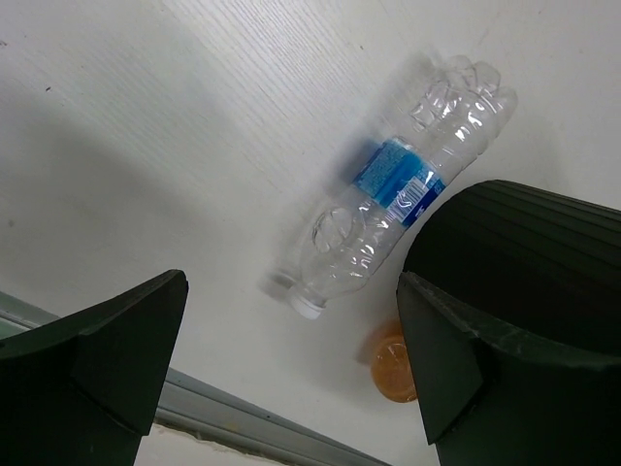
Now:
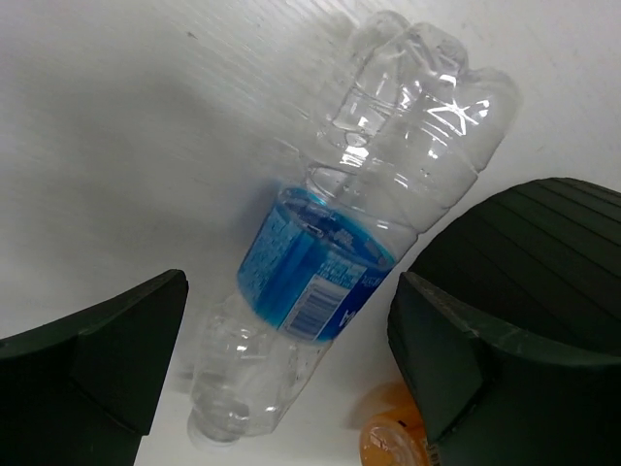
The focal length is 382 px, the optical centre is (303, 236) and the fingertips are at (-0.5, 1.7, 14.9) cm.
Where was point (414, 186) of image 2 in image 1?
[451, 152]
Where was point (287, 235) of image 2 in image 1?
[400, 154]
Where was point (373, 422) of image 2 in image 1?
[386, 343]
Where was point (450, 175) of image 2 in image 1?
[476, 141]
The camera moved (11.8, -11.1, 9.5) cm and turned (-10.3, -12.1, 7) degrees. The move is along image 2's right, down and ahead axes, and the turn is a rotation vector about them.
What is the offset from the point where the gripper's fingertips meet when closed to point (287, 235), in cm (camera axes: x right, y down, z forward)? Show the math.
In image 1: (400, 154)
Lens distortion: small
Without the rotation = (400, 154) rotated by (10.3, 12.1, -7) degrees = (484, 50)
Parallax in x = 484 − 287 = 197 px
Pixels from centre = 484 − 303 = 181 px
Depth = (focal length × move right − pixels from centre × move ahead) ÷ parallax = (382 × 11.8 − 181 × 9.5) ÷ 197 = (4507.6 − 1719.5) ÷ 197 = 2788.1 ÷ 197 = 14.2 cm
Right of the camera = (x − centre x) × depth ÷ focal length = (287 − 303) × 14.2 ÷ 382 = -0.6 cm
Down from the camera = (y − centre y) × depth ÷ focal length = (235 − 236) × 14.2 ÷ 382 = 0.0 cm
From the fingertips = (right, down, depth) − fingertips = (-0.6, 0.0, 14.2) − (-0.5, 1.7, 14.9) = (-0.1, -1.7, -0.7) cm
Would the fingertips close on that exact spot? maybe
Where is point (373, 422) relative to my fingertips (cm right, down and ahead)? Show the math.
In image 1: (386, 343)
Lens distortion: small
Without the rotation = (386, 343) rotated by (10.3, 12.1, -7) degrees = (481, 261)
Parallax in y = 261 − 422 = -161 px
Pixels from centre = 261 − 236 = 25 px
Depth = (focal length × move down − pixels from centre × move ahead) ÷ parallax = (382 × (-11.1) − 25 × 9.5) ÷ (-161) = (-4240.2 − 237.5) ÷ (-161) = -4477.7 ÷ (-161) = 27.8 cm
Right of the camera ≈ 5.1 cm
Down from the camera ≈ 13.7 cm
From the fingertips = (right, down, depth) − fingertips = (5.1, 13.7, 27.8) − (-0.5, 1.7, 14.9) = (5.6, 12.0, 12.9) cm
Would the fingertips close on that exact spot? no
